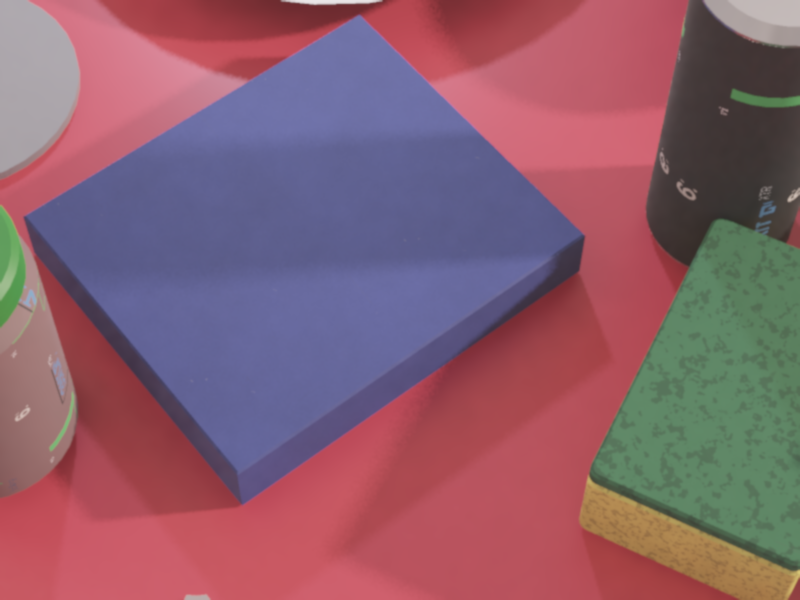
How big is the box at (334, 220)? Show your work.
Real span ≈ 15.0 cm
Endpoints: (127, 365), (472, 125)
Apparent span = √((472 − 127)² + (365 − 125)²) = 420 px
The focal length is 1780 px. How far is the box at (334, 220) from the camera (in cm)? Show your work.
Distance = focal length × real span / apparent span = 1780 × 15.0 / 420 = 63.6 cm
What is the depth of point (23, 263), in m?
0.525
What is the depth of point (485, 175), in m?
0.632
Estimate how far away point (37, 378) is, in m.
0.548
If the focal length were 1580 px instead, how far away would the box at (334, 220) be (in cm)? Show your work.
Distance = focal length × real span / apparent span = 1580 × 15.0 / 420 = 56.4 cm
